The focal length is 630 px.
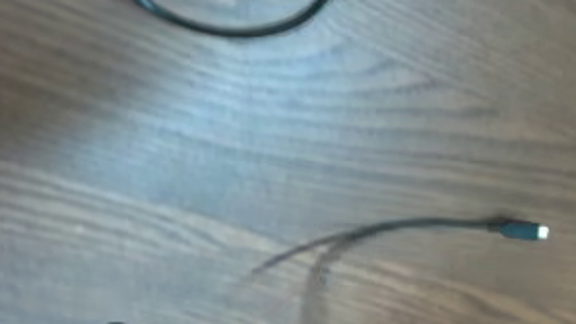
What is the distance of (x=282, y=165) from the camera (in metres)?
0.371

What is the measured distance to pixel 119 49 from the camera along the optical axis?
0.336 m

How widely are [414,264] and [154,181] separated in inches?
6.83

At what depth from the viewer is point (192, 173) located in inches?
14.10

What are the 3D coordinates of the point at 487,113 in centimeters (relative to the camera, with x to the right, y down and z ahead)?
(13.2, -3.2, 40.4)

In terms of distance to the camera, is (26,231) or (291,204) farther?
(291,204)

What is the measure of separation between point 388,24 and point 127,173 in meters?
0.171

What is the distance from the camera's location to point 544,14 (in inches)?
15.81

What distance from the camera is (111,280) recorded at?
357 millimetres

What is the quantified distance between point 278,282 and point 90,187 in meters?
0.120

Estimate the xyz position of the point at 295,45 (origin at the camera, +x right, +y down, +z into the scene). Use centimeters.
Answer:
(0.5, -6.6, 36.0)

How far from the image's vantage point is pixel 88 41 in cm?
33.1

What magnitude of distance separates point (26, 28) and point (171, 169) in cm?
9.9

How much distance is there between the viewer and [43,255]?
346 millimetres

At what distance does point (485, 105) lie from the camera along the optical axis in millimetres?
402

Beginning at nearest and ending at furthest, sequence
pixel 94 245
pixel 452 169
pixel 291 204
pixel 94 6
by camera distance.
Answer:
pixel 94 6
pixel 94 245
pixel 291 204
pixel 452 169

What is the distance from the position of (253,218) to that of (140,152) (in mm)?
73

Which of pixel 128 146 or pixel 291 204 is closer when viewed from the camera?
pixel 128 146

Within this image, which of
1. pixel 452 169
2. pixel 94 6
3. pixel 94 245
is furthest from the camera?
pixel 452 169

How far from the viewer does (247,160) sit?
1.197 ft

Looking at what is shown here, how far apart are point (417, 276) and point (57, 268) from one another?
21.5 cm

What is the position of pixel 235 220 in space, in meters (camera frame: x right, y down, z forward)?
(-0.029, 0.033, 0.370)
